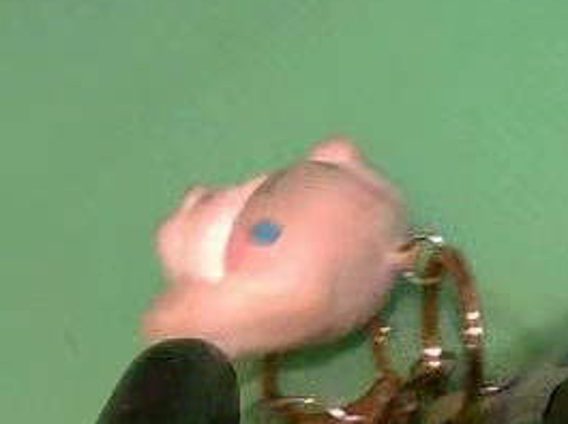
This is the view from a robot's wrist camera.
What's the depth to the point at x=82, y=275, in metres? 0.169 metres
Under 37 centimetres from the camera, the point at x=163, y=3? Yep
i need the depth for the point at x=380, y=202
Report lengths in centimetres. 12.3 centimetres
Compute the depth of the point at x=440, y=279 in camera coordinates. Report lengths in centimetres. 12.9 centimetres
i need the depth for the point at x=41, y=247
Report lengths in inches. 7.0 inches
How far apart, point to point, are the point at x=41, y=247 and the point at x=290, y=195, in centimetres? 7.7 centimetres
